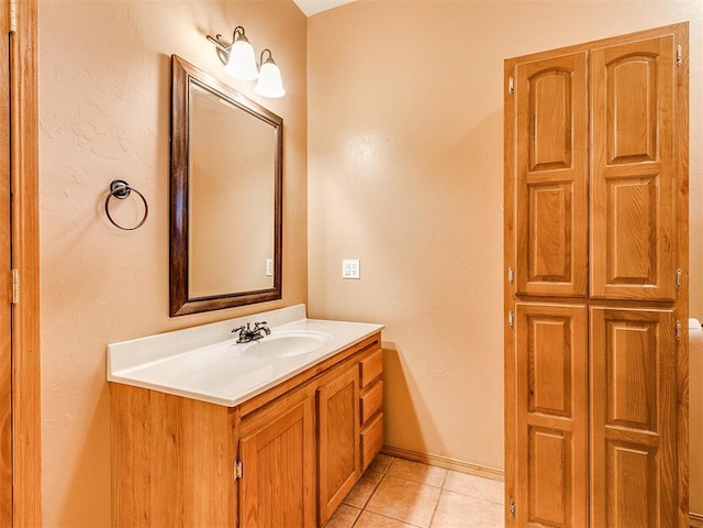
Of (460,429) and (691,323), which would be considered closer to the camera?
(691,323)

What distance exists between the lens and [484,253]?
76.9 inches

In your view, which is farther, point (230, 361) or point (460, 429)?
point (460, 429)

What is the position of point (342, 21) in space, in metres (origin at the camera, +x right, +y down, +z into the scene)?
(-0.06, -1.53, 2.29)

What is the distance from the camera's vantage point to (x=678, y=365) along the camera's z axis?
4.17 feet

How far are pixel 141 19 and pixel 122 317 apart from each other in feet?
3.67

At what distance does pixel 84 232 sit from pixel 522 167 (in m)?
1.61

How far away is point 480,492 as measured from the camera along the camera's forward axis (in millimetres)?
1878

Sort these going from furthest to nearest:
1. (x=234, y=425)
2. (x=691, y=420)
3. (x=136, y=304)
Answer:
(x=691, y=420) → (x=136, y=304) → (x=234, y=425)

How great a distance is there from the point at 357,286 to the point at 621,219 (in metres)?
1.37

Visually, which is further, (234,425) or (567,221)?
(567,221)

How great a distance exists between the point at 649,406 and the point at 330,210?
5.94ft

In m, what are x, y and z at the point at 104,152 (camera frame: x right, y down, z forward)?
(-0.85, -0.39, 1.25)

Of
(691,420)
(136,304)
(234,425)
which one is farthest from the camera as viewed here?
(691,420)

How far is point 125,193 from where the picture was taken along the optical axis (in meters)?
1.30

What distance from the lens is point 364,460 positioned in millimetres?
1827

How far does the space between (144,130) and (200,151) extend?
0.25m

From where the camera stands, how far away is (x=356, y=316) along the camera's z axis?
2.27 meters

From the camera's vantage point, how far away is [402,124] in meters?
2.14

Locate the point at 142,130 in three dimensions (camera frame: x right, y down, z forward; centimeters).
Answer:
(-79, -51, 137)

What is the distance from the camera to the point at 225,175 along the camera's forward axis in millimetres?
1742

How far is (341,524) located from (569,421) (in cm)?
109

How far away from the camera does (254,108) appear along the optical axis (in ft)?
6.24
